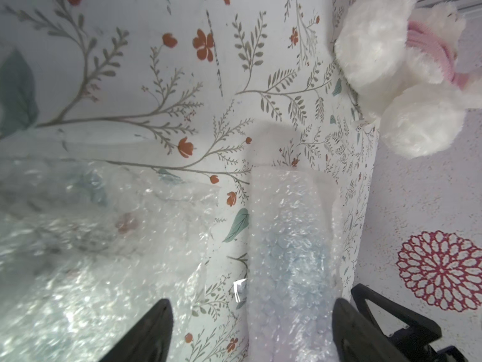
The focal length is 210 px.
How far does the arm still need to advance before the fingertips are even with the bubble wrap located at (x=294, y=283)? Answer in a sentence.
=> It's 0.059 m.
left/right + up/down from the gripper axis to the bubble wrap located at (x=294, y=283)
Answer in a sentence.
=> Go 0.031 m to the right and 0.054 m down.
